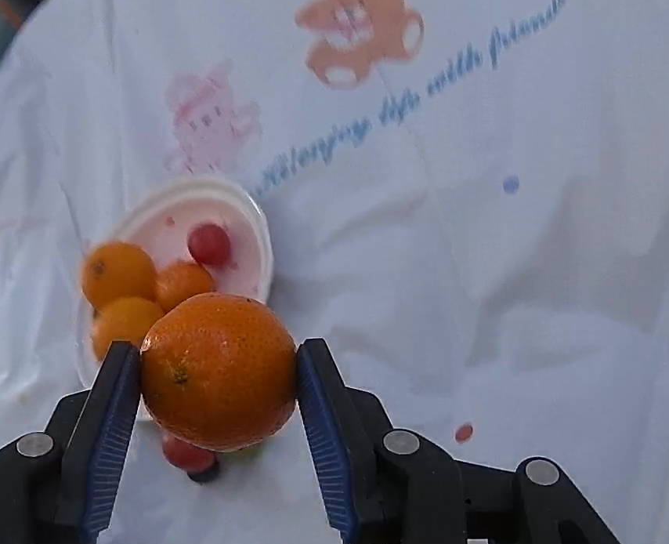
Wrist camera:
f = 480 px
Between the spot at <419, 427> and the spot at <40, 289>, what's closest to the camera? It looks like the spot at <419, 427> is nearer.
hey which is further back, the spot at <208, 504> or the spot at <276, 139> The spot at <276, 139> lies farther out.
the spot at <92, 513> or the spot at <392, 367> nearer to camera The nearer one is the spot at <92, 513>.
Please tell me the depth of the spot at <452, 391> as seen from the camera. Somewhere near 244 mm.
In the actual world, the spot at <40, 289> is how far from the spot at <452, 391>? Roughly 406 mm in a straight line.
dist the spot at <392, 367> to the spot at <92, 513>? About 210 mm.
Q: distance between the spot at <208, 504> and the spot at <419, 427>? Straight line: 144 mm.
